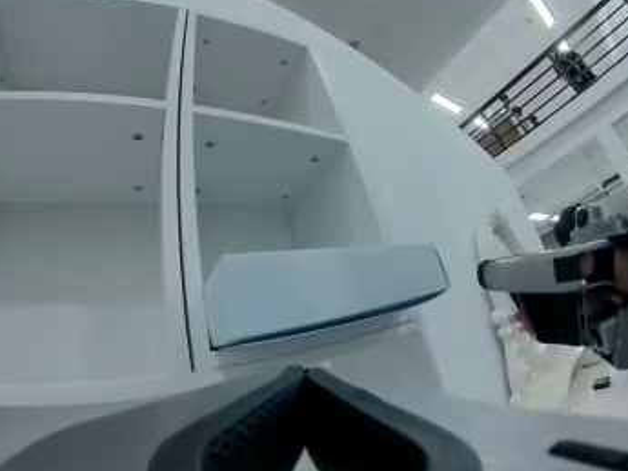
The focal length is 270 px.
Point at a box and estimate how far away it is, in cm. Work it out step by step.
Position in the image: (315, 291)
Edges: (316, 250), (332, 326)
Apparent size = √((332 − 316)² + (326 − 250)²) = 78 px
Physical size ≈ 6.4 cm
Distance from the camera = focal length × physical size / apparent size = 270 × 6.4 / 78 = 22.2 cm
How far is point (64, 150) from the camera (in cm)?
30.1
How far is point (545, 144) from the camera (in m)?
2.730
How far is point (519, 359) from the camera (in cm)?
80.0
